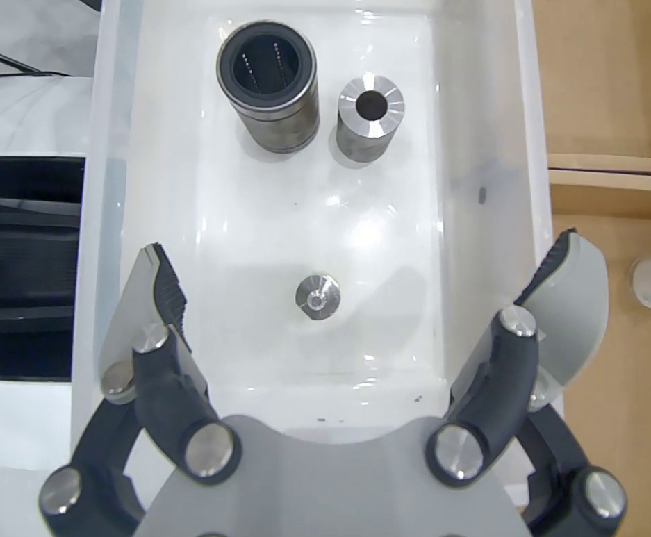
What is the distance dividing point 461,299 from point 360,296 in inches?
2.64

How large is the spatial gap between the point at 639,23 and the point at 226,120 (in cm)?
34.3

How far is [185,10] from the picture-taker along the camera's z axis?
0.221 metres

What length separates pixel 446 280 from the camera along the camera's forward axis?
0.229m

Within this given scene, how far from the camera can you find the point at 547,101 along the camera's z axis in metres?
0.219

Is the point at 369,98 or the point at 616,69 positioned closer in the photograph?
the point at 369,98

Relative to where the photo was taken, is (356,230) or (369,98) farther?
(356,230)

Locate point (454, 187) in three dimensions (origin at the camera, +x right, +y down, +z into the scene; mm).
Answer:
(87, -55, 217)

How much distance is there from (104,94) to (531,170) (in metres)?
0.183

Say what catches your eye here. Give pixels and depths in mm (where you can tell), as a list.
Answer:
- linear bearing (270, 87)
- small steel stud (318, 296): 184 mm
- steel bushing (369, 117): 184 mm

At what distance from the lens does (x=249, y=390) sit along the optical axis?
0.784 feet

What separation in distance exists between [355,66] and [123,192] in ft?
0.581

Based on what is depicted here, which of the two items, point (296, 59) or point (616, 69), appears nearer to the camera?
point (296, 59)

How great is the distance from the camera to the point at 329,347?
0.236 metres

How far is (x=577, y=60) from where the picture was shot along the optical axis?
8.51 inches

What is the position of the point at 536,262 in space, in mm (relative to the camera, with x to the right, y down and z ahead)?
(88, -2, 133)

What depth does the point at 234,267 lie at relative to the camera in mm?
234

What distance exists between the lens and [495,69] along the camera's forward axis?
0.495ft
